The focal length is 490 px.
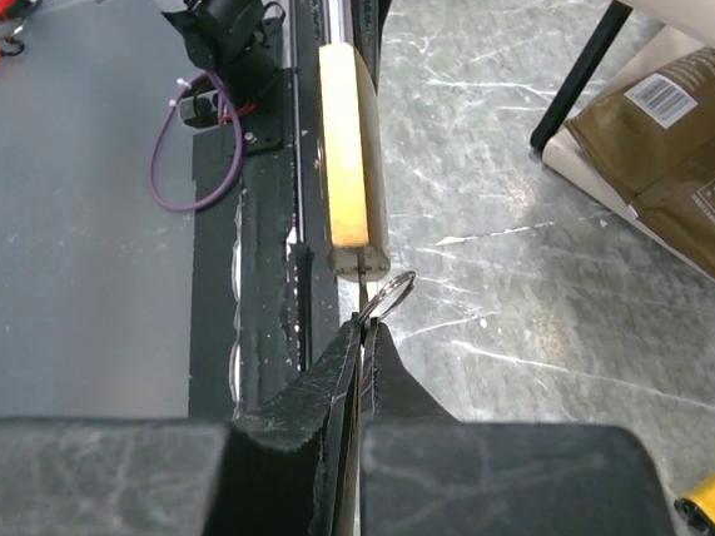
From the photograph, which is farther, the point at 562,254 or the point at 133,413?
the point at 133,413

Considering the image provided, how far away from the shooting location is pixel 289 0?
651 mm

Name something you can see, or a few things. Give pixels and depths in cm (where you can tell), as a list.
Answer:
- brass padlock (349, 152): 11.6 cm
- key (362, 277)

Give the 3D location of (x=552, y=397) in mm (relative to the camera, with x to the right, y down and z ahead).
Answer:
(162, 107, 397)

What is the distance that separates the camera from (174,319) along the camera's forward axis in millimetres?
521

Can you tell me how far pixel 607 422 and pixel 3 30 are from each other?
98.1cm

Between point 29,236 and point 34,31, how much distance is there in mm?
369

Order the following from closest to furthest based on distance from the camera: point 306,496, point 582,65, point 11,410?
point 306,496 → point 582,65 → point 11,410

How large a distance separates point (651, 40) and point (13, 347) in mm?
742

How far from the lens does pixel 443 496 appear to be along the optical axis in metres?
0.030

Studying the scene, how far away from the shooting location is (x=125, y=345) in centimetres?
52.6

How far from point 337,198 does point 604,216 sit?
1.307 ft

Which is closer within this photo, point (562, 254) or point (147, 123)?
point (562, 254)

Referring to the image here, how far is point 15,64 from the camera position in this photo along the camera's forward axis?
760mm

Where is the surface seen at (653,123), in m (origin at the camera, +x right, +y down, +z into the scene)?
(0.244, -0.119, 0.392)

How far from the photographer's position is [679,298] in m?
0.397

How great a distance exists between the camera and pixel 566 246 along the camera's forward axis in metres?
0.438

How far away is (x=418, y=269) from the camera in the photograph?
46.9cm
